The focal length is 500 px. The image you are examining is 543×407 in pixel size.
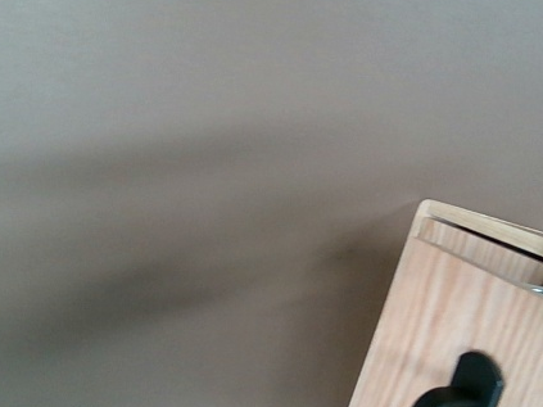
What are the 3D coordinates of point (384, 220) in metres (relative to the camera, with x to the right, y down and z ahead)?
(0.116, 0.018, 0.507)

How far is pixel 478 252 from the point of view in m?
0.43

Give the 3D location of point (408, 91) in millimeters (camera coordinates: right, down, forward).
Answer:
(132, -106, 482)

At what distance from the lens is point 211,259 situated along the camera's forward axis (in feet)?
1.46

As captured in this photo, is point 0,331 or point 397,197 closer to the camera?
point 0,331

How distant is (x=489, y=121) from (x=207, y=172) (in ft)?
1.02

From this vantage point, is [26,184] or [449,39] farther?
[449,39]

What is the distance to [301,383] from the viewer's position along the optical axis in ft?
1.70

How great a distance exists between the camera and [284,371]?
506mm

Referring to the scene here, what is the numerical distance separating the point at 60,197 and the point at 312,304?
0.842 ft

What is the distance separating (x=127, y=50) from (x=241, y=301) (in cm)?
23.7

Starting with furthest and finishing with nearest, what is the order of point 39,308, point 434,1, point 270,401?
point 270,401, point 434,1, point 39,308

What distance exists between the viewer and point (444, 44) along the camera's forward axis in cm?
48.4

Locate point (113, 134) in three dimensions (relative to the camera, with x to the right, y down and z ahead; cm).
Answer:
(-12.1, -5.3, 38.9)

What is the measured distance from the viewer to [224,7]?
1.303ft

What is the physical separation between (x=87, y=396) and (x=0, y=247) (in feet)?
0.50

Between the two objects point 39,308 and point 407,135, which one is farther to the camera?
point 407,135

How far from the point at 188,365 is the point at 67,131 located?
23.4 cm

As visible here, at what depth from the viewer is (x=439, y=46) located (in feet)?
1.58

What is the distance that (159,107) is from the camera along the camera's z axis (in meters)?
0.40

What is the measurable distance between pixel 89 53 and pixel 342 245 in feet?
0.93

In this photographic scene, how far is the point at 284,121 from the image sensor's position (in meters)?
0.44

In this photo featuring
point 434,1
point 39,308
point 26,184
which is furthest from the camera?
point 434,1
